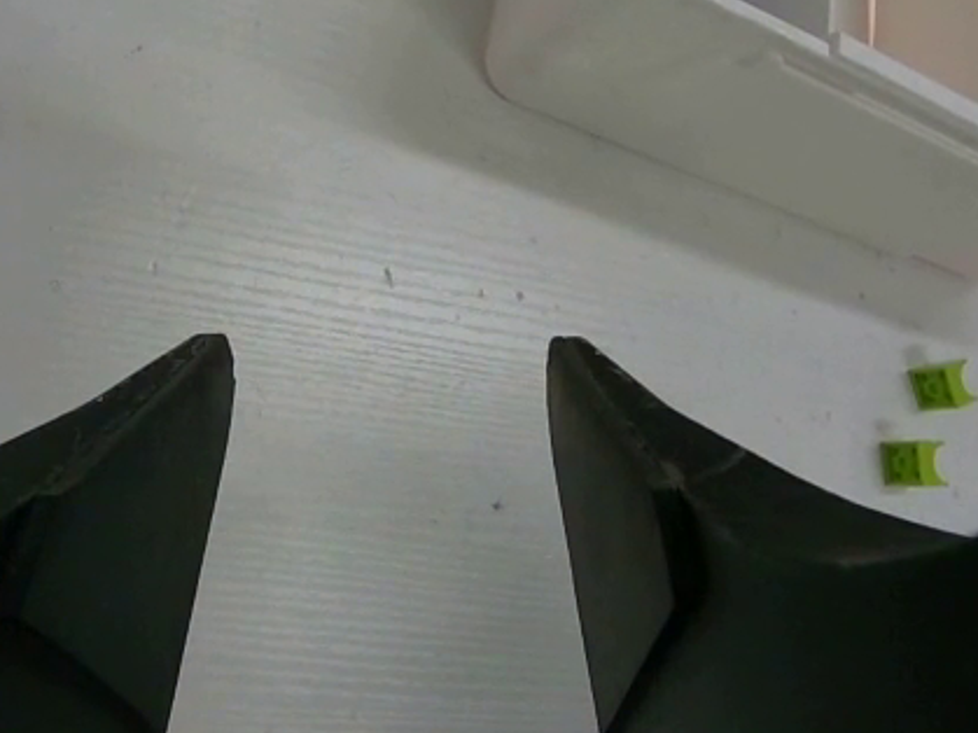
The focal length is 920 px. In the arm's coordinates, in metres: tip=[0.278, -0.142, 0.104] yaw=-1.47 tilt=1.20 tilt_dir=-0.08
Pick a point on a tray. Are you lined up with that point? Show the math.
Tray: at (783, 113)
Spot straight below the gripper: (255, 416)
Error right in the image ≈ 0.132 m
Error up in the image ≈ 0.083 m
Image right, in the arm's axes = (cos(yaw), sin(yaw)) = (cos(-1.47), sin(-1.47)) = (0.101, -0.995)
Image up, in the arm's axes = (-sin(yaw), cos(yaw)) = (0.995, 0.101)
Move = error right × image right + error up × image up = 0.132 × (0.101, -0.995) + 0.083 × (0.995, 0.101) = (0.096, -0.123) m
Target = tip + move = (0.278, -0.142) + (0.096, -0.123) = (0.374, -0.265) m
Distance to move = √(0.096² + (-0.123)²) = 0.156 m
Lined up (within 0.02 m)? 0.156 ≥ 0.02, so no
